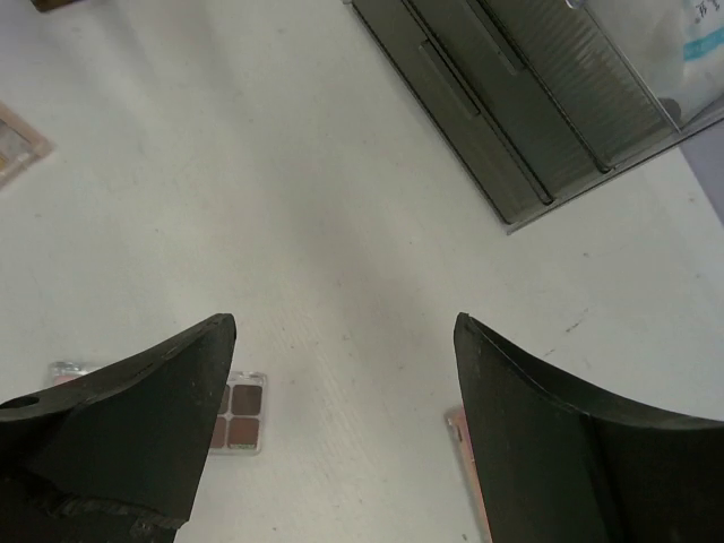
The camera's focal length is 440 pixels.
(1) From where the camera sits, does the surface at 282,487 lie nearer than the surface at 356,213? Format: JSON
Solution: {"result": true}
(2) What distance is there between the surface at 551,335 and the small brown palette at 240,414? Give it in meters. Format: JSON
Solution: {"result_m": 0.256}
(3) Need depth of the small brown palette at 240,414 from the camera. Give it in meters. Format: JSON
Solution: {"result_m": 0.288}
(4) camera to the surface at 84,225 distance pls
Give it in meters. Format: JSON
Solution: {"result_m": 0.289}
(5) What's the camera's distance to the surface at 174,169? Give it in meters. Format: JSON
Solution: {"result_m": 0.314}
